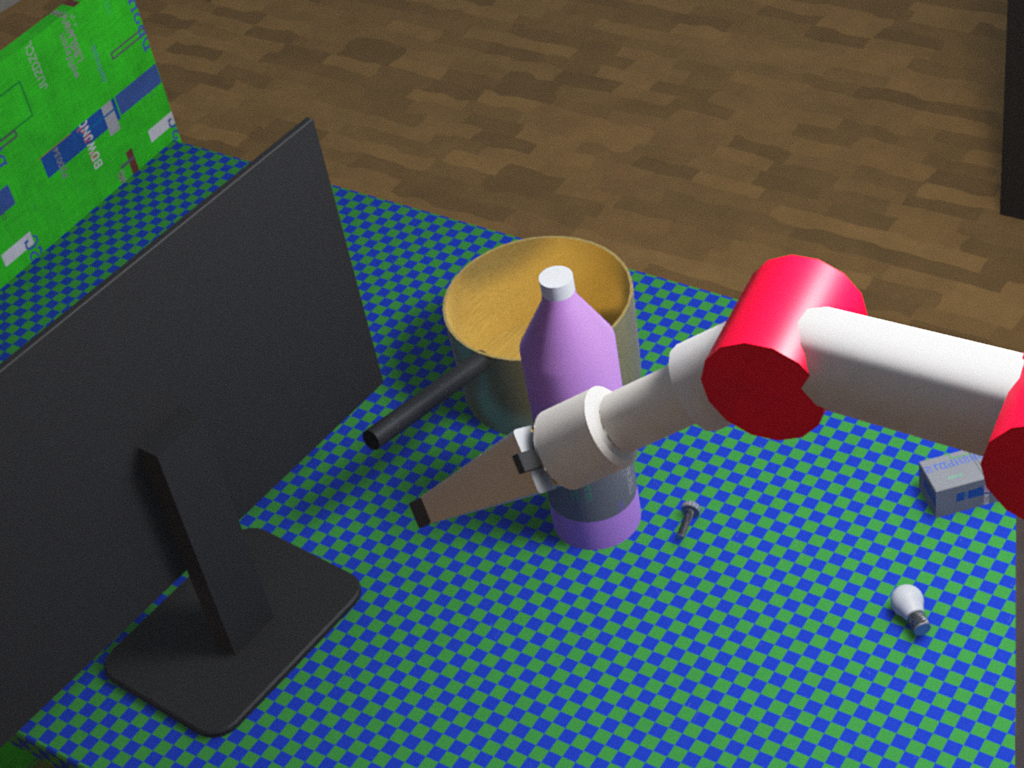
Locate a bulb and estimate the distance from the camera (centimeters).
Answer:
[910,608], 165.4 centimeters

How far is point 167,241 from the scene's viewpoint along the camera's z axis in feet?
5.03

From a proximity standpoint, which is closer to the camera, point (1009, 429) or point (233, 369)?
point (1009, 429)

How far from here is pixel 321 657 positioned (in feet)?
5.73

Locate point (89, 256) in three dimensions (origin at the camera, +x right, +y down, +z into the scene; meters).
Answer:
(-0.524, -0.158, 2.279)

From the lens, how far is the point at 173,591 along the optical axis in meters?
1.82

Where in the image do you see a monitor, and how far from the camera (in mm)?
(182, 454), 1595 mm

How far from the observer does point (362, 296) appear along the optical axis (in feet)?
7.02

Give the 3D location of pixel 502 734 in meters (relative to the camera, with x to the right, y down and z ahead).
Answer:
(-0.009, 0.315, 1.648)

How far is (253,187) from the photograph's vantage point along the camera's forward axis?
1.60 metres

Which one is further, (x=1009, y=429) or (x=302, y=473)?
(x=302, y=473)

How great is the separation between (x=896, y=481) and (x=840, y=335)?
0.72 metres

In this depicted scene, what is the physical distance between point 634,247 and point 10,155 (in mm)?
1288

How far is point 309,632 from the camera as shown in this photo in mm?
1758

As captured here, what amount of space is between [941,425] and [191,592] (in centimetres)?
96.6

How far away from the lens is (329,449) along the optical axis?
1.96 meters

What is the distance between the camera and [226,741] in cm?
168.9

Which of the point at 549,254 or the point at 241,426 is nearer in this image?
the point at 241,426

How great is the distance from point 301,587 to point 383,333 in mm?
386
